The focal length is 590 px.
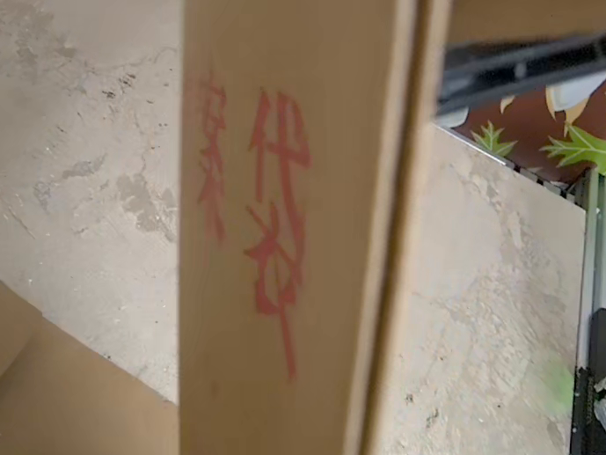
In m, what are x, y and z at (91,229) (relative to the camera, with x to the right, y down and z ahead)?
(-0.163, 0.001, 0.450)

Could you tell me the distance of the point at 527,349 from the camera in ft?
1.695

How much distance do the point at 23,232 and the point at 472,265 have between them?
38.5 centimetres

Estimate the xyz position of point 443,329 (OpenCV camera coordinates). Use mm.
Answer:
(117, 80, 499)

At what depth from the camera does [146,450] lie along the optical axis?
1.216ft

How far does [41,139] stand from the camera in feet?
1.600

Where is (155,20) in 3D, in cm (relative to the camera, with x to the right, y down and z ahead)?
(-15.9, -20.7, 63.0)

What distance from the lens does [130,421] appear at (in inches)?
14.83

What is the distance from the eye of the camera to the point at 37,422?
359 mm

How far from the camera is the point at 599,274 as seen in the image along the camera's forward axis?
60.3 cm

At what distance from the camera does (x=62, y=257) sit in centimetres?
42.9

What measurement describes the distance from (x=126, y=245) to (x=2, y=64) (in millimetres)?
215

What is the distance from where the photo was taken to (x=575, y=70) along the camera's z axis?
120mm

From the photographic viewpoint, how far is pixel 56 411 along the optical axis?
1.203 ft
